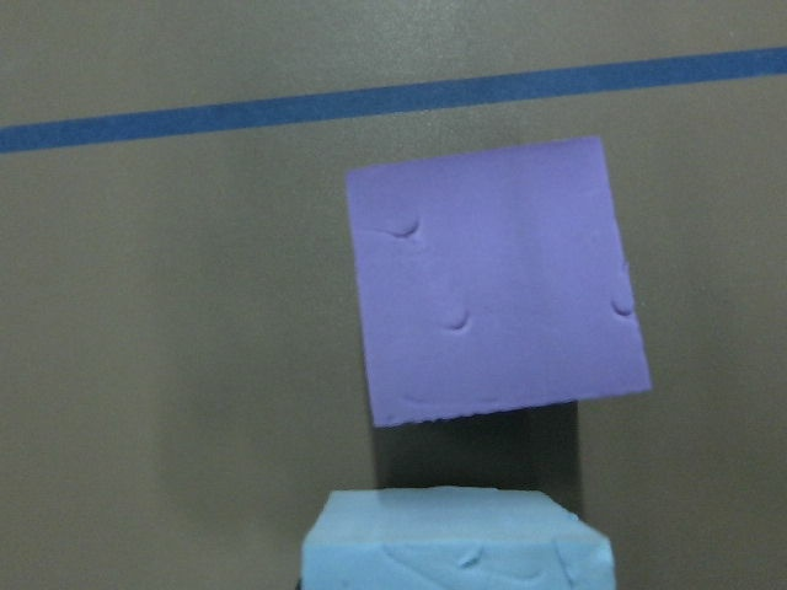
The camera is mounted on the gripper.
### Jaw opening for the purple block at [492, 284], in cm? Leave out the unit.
6.0

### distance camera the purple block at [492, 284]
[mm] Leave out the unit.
127

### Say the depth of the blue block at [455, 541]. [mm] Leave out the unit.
119

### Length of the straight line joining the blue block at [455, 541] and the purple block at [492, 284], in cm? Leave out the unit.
5.5

